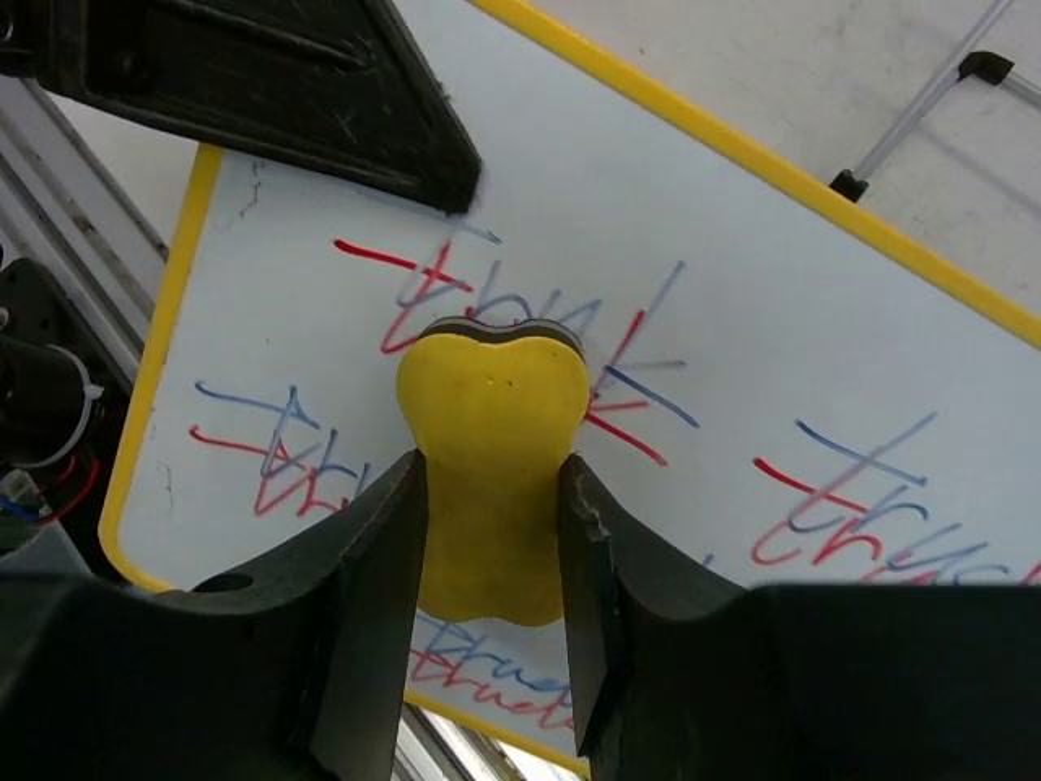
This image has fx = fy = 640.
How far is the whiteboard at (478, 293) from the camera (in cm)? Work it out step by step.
True size ≈ 20.6 cm
Edge pixels: (162, 295), (988, 290)
Size in the image = √((988 − 162)² + (295 − 290)²) = 826 px
Depth = focal length × true size ÷ size in the image = 640 × 20.6 ÷ 826 = 16.0 cm
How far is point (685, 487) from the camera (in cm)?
17.9
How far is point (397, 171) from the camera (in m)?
0.139
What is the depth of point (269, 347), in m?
0.171
